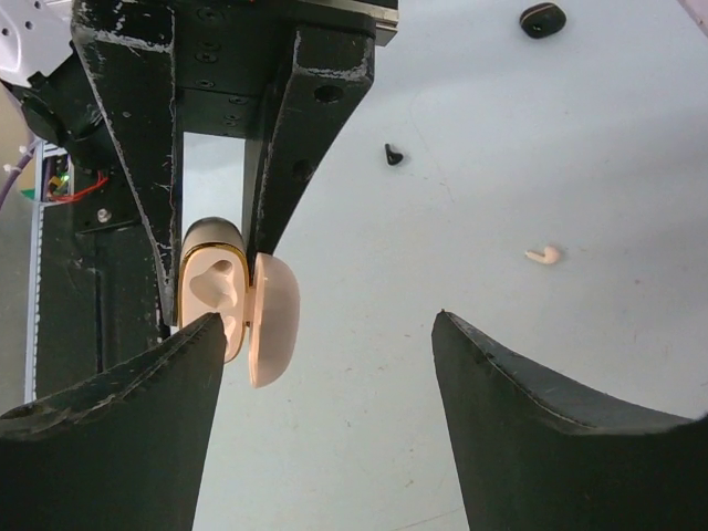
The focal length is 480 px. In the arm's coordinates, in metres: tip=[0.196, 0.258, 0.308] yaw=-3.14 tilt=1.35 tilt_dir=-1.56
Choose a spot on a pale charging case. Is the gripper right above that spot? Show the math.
Pale charging case: pixel (259, 306)
Spot straight below the gripper: (333, 440)
Error right in the image ≈ -0.021 m
Error up in the image ≈ 0.004 m
Image right, in the arm's axes = (cos(yaw), sin(yaw)) = (cos(-3.14), sin(-3.14)) = (-1.000, -0.002)
Image up, in the arm's axes = (-sin(yaw), cos(yaw)) = (0.002, -1.000)
Move = error right · image right + error up · image up = -0.021 · (-1.000, -0.002) + 0.004 · (0.002, -1.000) = (0.021, -0.004) m
Goal = tip + move = (0.196, 0.258) + (0.021, -0.004) = (0.217, 0.254) m
Length of the move = √(0.021² + (-0.004)²) = 0.021 m
Lined up (within 0.02 m)? 0.021 ≥ 0.02, so no
